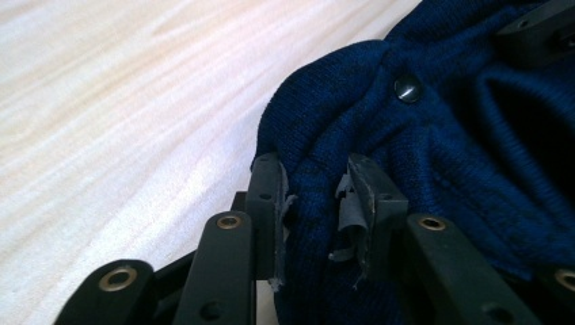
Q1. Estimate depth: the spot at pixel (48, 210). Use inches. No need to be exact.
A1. 5

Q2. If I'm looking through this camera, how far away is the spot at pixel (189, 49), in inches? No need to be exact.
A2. 6

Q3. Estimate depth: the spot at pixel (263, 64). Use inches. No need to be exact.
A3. 6

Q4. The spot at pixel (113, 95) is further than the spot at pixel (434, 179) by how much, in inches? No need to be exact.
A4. 2

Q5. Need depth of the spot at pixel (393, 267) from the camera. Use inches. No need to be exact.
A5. 3

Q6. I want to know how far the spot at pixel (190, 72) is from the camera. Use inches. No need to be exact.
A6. 6

